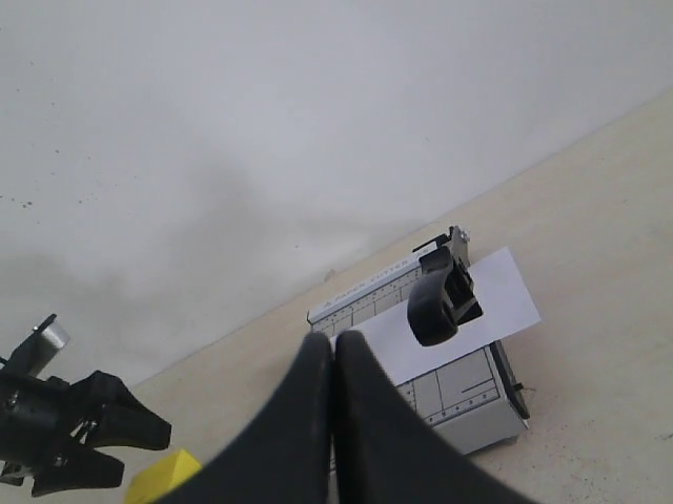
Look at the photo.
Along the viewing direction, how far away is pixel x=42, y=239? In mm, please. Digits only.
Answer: 709
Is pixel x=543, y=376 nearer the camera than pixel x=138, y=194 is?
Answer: yes
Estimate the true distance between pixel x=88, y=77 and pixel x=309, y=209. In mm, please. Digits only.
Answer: 302
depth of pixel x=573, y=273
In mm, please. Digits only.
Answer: 444
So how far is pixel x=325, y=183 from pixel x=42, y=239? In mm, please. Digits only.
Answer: 395
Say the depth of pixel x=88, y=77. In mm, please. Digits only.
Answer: 607
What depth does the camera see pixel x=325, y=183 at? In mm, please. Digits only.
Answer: 653
